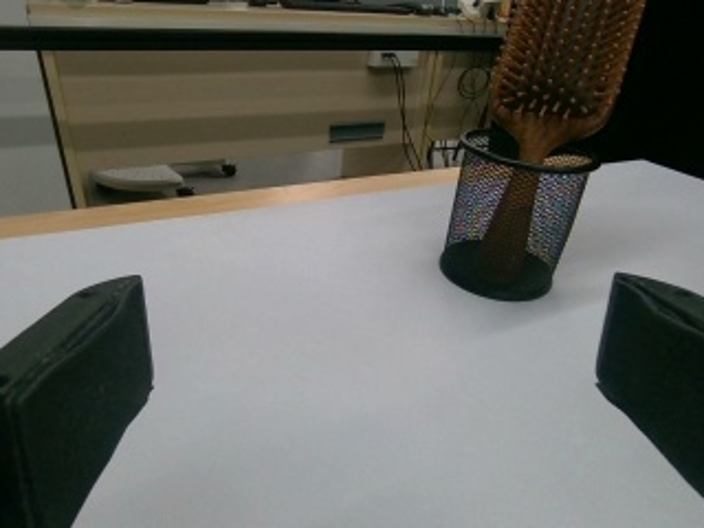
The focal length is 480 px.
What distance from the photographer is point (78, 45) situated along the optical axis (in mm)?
894

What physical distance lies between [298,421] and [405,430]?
5.2 cm

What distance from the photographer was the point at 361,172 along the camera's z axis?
2.133 metres

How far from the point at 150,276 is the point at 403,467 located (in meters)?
0.217

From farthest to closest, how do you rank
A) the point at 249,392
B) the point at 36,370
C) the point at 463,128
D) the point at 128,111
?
1. the point at 463,128
2. the point at 128,111
3. the point at 249,392
4. the point at 36,370

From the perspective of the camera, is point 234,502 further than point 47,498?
Yes

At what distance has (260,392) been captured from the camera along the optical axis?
243mm

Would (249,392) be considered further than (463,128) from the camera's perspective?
No

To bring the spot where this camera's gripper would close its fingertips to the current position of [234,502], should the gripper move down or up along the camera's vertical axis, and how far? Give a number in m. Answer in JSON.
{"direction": "down", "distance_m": 0.089}

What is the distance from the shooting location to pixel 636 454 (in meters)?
0.231

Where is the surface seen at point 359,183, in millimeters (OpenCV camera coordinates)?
(8, -96, 575)

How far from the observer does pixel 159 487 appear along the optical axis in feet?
0.630

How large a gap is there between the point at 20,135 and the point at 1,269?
42.10 inches

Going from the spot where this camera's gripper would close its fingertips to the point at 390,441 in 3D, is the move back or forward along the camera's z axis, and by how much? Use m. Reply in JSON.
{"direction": "forward", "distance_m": 0.110}

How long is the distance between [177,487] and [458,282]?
0.230 meters

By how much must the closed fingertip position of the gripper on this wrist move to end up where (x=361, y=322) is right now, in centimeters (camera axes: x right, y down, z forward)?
(0.3, 2.9, 18.9)

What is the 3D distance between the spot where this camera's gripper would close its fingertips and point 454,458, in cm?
13.9

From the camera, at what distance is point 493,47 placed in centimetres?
139.7

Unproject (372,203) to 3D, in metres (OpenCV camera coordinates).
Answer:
(0.020, -0.060, 0.475)

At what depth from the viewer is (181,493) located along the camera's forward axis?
0.191 m

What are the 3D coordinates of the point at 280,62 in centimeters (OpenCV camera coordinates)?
(-21.4, -59.8, 140.5)

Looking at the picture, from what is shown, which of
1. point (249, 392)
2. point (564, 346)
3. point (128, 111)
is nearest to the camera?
point (249, 392)

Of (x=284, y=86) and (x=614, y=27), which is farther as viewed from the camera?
(x=284, y=86)

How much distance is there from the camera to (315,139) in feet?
5.238

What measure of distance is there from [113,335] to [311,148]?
5.196 feet

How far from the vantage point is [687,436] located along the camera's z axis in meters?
0.077

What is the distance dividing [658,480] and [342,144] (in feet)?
5.007
